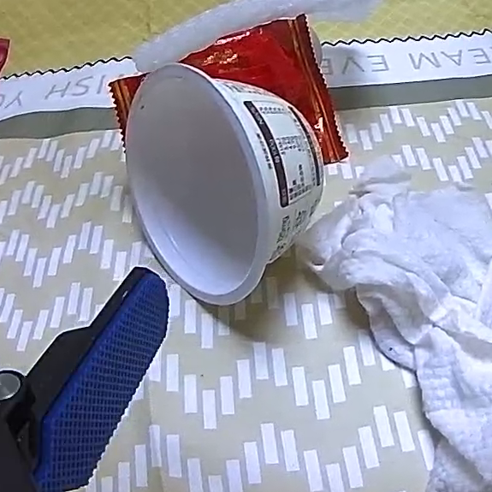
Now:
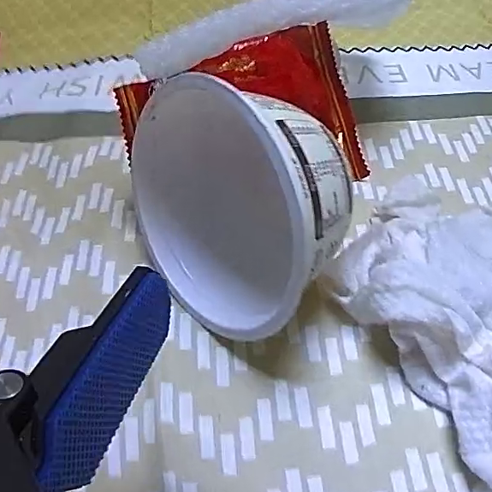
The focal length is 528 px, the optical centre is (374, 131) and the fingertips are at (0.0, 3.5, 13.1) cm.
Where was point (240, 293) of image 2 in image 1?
[220, 262]
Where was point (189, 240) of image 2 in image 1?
[177, 216]
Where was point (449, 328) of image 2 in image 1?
[411, 291]
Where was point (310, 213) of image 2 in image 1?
[273, 183]
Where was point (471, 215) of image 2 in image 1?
[444, 191]
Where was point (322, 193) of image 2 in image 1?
[287, 165]
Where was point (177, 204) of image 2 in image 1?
[166, 184]
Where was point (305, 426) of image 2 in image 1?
[281, 384]
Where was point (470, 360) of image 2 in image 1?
[434, 323]
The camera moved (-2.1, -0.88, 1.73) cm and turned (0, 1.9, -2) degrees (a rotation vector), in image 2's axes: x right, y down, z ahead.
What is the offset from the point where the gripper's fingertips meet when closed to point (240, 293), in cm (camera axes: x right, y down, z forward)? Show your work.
In image 1: (220, 262)
Lens distortion: large, but it has little effect on this depth
Corrected for the turn = (220, 262) rotated by (0, -1.9, 2) degrees = (196, 258)
Disparity in x = 196 − 240 = -44 px
Pixels from centre = 196 − 374 = -178 px
Depth = (focal length × move right − pixels from centre × move ahead) / disparity = (528 × (-2.1) − (-178) × 1.73) / (-44) = (-1108.8 − (-307.94)) / (-44) = -800.86 / (-44) = 18.2 cm
Right of the camera ≈ -4.9 cm
Down from the camera ≈ 5.9 cm
Offset = (right, down, depth) − fingertips = (-4.9, 5.9, 18.2) − (0.0, 3.5, 13.1) = (-4.9, 2.4, 5.1) cm
Between the fingers? no
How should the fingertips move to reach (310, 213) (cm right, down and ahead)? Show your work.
In image 1: (273, 183)
Lens distortion: small
Corrected for the turn = (273, 183) rotated by (0, -1.9, 2) degrees = (253, 179)
Disparity in x = 253 − 310 = -57 px
Pixels from centre = 253 − 374 = -121 px
Depth = (focal length × move right − pixels from centre × move ahead) / disparity = (528 × (-2.1) − (-121) × 1.73) / (-57) = (-1108.8 − (-209.33)) / (-57) = -899.47 / (-57) = 15.8 cm
Right of the camera = (x − centre x) × depth / focal length = (310 − 374) × 15.8 / 528 = -1.9 cm
Down from the camera = (y − centre y) × depth / focal length = (213 − 131) × 15.8 / 528 = 2.5 cm
Offset = (right, down, depth) − fingertips = (-1.9, 2.5, 15.8) − (0.0, 3.5, 13.1) = (-1.9, -1.0, 2.7) cm
Between the fingers? no
